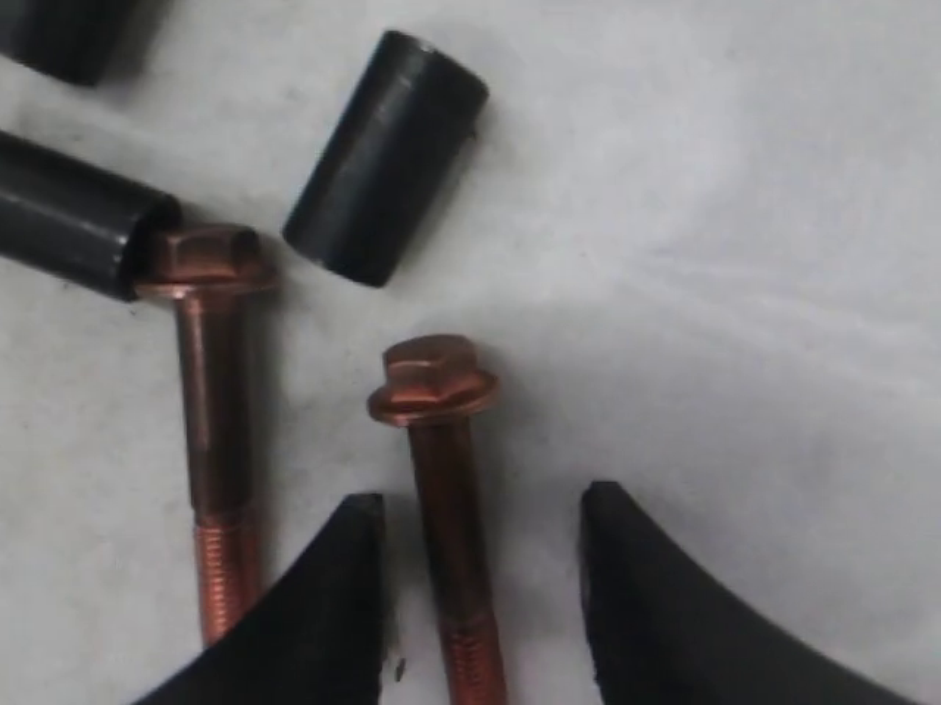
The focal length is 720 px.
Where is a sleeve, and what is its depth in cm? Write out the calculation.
Position in the image: (66, 213)
Edges: (53, 273), (94, 166)
Span in the image = sqrt((94 - 53)**2 + (273 - 166)**2) = 115 px
Actual span ~ 1.7 cm
Depth = focal length * actual span / span in the image = 720 * 1.7 / 115 = 10.6 cm
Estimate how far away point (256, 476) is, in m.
0.123
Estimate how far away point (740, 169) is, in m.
0.113
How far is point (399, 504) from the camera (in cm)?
12.4
